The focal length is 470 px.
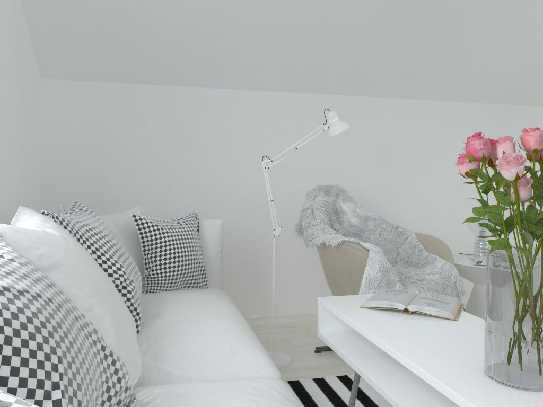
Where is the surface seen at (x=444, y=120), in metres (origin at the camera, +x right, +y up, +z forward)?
(1.36, 0.65, 3.70)

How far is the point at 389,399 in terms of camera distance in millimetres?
1340

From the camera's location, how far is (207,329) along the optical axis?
5.46 feet

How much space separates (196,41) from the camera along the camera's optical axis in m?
2.86

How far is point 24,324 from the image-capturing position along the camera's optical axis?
738 mm

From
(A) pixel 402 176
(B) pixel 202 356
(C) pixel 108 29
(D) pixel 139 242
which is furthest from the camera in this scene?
(A) pixel 402 176

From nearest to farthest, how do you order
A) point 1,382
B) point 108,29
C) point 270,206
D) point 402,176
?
1. point 1,382
2. point 270,206
3. point 108,29
4. point 402,176

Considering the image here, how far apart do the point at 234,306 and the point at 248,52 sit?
1653mm

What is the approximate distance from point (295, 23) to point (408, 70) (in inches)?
38.3

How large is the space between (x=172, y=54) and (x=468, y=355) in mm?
2424

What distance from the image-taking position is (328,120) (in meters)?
2.61

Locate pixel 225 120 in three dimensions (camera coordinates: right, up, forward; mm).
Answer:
(-319, 581, 3273)

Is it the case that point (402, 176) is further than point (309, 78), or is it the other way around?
point (402, 176)

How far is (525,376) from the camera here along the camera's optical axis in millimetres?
1055

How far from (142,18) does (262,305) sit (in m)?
2.05

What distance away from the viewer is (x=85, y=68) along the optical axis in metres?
2.95

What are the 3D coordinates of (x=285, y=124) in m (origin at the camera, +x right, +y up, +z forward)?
(0.10, 0.57, 3.38)

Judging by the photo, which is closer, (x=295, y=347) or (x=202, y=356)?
(x=202, y=356)

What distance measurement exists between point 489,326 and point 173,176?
8.01 ft

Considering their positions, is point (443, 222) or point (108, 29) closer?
point (108, 29)

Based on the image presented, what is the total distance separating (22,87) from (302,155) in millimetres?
1825

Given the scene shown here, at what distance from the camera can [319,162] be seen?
346cm

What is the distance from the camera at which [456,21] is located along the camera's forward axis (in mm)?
2984
